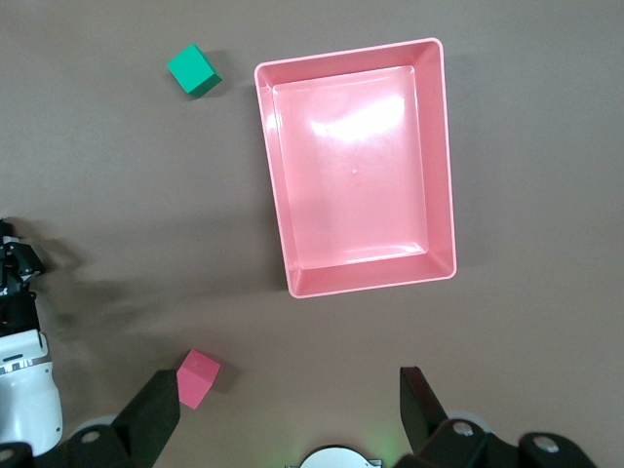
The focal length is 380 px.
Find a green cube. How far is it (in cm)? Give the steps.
Pixel: (191, 68)
Opposite edges: (179, 82), (207, 61)
Apparent span = √((207 - 179)² + (82 - 61)²) = 35 px
True span ≈ 5.0 cm
Depth = focal length · true span / apparent span = 380 · 5.0 / 35 = 54.3 cm
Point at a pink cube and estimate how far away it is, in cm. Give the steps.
Pixel: (198, 370)
Opposite edges: (179, 370), (209, 388)
Apparent span = √((209 - 179)² + (388 - 370)²) = 35 px
True span ≈ 5.8 cm
Depth = focal length · true span / apparent span = 380 · 5.8 / 35 = 63.0 cm
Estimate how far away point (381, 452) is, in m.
0.725
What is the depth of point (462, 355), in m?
0.674
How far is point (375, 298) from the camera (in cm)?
65.1
